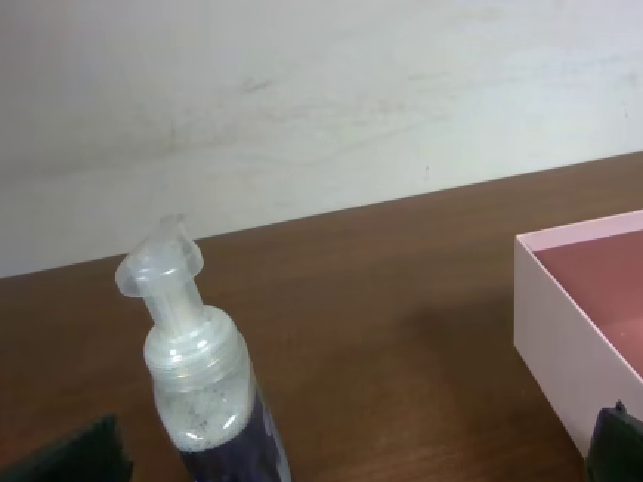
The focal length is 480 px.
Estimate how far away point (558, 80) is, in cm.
59.1
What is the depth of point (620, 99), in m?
0.61
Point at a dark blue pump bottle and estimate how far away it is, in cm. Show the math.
Position in the image: (207, 407)
Edges: (155, 402), (251, 367)
Apparent size = sqrt((251 - 155)**2 + (402 - 367)**2) = 102 px
True size ~ 4.2 cm
Distance from the camera = focal length * true size / apparent size = 480 * 4.2 / 102 = 19.8 cm
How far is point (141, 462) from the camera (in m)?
0.32
